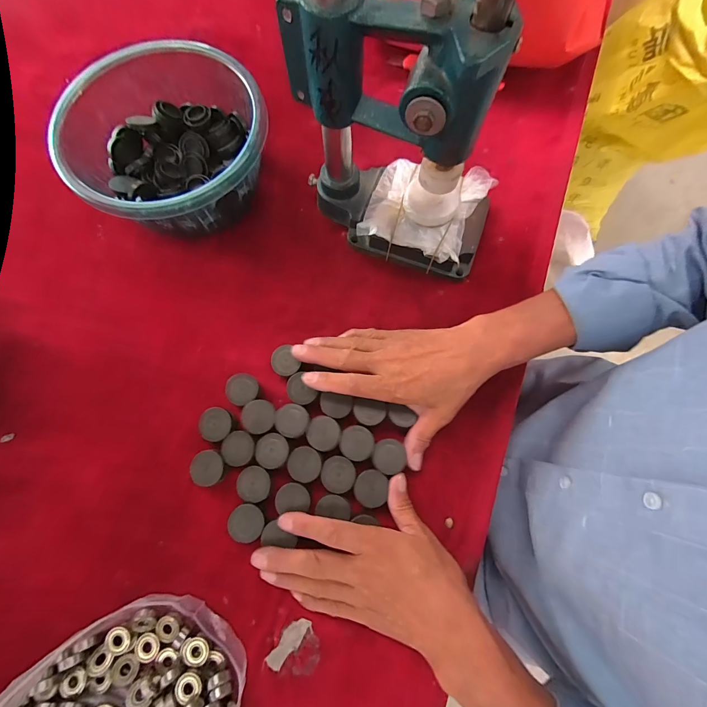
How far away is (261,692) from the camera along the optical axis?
292mm

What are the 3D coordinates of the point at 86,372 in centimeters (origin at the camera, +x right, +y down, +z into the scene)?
(-29.1, 2.0, 36.6)

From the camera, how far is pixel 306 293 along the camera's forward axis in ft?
1.291

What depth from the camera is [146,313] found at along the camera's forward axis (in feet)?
1.250

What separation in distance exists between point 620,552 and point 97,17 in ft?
2.871

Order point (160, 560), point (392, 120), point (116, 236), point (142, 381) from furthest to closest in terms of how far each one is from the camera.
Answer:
1. point (116, 236)
2. point (142, 381)
3. point (160, 560)
4. point (392, 120)

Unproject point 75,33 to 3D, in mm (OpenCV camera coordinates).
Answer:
(-400, -460, 476)

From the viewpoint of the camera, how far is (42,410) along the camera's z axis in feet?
1.159

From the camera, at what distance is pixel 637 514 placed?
233mm

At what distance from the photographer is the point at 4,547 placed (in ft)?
1.072

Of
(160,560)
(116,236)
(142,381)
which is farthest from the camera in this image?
(116,236)

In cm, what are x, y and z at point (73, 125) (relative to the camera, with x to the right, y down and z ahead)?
(-31.3, -25.6, 37.2)

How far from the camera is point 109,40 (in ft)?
1.550

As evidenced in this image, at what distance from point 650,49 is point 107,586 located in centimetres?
129.3

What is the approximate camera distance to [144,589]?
0.302m

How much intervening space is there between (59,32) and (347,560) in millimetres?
794

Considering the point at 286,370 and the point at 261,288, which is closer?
the point at 286,370

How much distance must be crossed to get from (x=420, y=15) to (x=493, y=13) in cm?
4.3

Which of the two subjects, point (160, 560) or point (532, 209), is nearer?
point (160, 560)

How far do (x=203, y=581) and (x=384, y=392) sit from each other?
0.775ft

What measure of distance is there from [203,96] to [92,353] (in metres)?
0.329

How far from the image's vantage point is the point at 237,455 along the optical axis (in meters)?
0.327

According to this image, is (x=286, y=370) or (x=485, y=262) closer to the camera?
(x=286, y=370)
